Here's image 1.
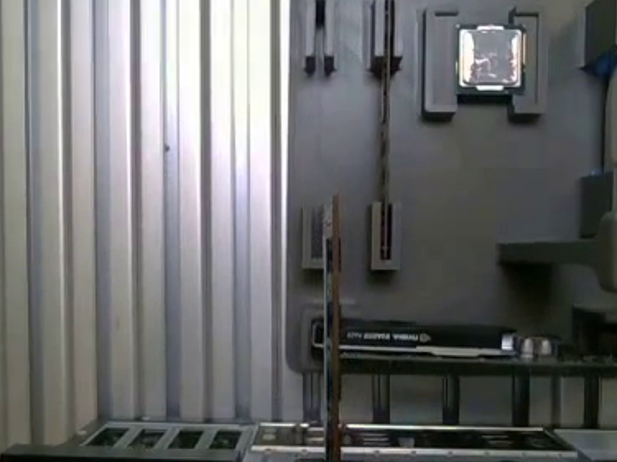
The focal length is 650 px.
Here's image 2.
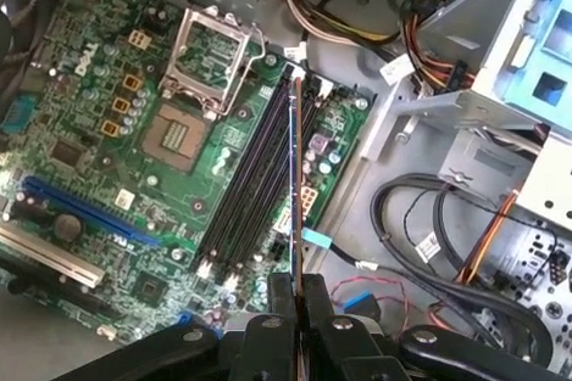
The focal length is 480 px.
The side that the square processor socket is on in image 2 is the left.
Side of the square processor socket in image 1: right.
